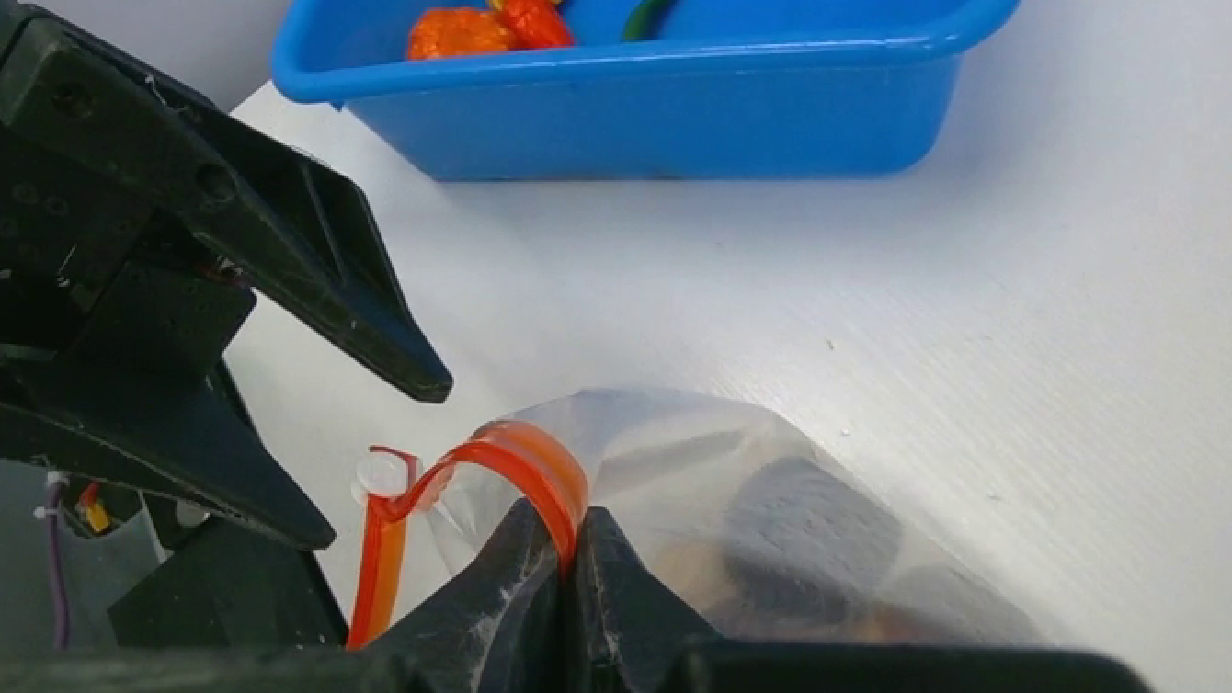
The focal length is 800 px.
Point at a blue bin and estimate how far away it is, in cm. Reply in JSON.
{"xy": [789, 83], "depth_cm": 36.2}
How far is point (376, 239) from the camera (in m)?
0.24
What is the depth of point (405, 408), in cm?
48.7
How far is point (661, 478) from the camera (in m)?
0.38
